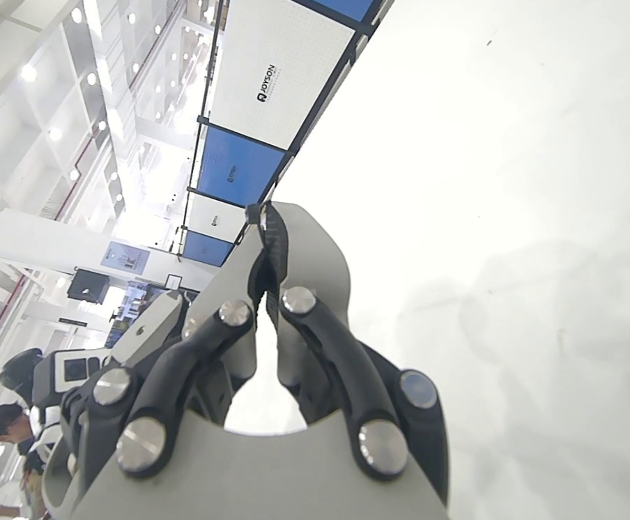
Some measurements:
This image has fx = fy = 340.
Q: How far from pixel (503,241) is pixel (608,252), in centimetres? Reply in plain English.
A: Between pixel (608,252) and pixel (503,241), the distance is 4.1 centimetres.
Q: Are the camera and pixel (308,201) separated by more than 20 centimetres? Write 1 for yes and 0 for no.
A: 1
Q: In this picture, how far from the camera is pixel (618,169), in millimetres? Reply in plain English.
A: Pixel (618,169) is at a depth of 128 millimetres.
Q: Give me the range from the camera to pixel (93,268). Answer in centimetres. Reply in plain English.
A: Pixel (93,268) has a depth from the camera of 494.2 centimetres.
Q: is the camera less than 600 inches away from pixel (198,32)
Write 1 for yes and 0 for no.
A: 1
